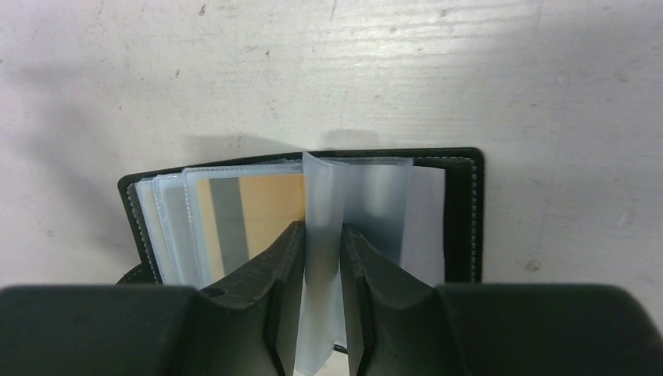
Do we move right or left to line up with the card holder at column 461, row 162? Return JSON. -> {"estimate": "right"}
